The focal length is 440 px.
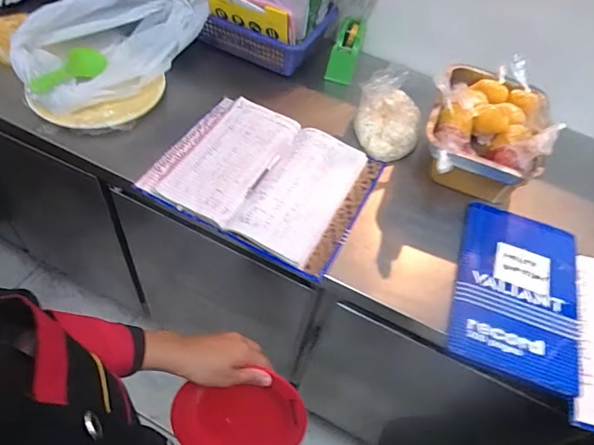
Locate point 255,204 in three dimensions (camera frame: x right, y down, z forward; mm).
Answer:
(-67, -30, 718)

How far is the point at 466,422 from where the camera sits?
96.6 centimetres

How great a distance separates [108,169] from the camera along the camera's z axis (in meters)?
0.751

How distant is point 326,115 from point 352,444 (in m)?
0.932

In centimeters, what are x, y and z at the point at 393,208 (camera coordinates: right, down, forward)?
(16.6, -2.4, 77.4)

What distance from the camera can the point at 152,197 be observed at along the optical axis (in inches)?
28.69

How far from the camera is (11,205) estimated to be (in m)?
1.254

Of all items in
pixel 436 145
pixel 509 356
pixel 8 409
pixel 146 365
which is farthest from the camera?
pixel 436 145

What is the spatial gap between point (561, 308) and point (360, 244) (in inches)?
12.17

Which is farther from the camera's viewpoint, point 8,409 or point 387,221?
point 387,221

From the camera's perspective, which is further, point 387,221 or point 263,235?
point 387,221

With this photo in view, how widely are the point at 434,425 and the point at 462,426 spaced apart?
0.305ft

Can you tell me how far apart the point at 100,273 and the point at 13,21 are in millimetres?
751

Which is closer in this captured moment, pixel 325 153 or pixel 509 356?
pixel 509 356

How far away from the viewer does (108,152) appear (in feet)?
2.555

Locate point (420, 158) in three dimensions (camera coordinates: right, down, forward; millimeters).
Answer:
(238, -123, 860)

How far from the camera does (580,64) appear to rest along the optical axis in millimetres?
886

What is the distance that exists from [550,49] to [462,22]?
18.2 cm

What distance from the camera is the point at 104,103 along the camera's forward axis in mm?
790

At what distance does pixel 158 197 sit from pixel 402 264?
408 mm

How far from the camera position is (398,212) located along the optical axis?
77.3 cm

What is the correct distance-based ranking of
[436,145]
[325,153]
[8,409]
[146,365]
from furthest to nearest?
[325,153] > [436,145] > [146,365] > [8,409]

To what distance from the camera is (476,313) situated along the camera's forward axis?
2.155ft
